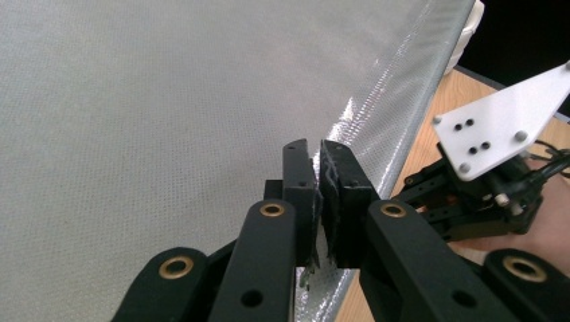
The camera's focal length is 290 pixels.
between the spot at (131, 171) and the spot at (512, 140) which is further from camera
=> The spot at (512, 140)
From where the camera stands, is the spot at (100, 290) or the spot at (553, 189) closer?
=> The spot at (100, 290)
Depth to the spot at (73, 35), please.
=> Roughly 0.140 meters
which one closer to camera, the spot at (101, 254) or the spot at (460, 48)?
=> The spot at (101, 254)
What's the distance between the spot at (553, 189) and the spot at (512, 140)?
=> Roughly 0.070 meters
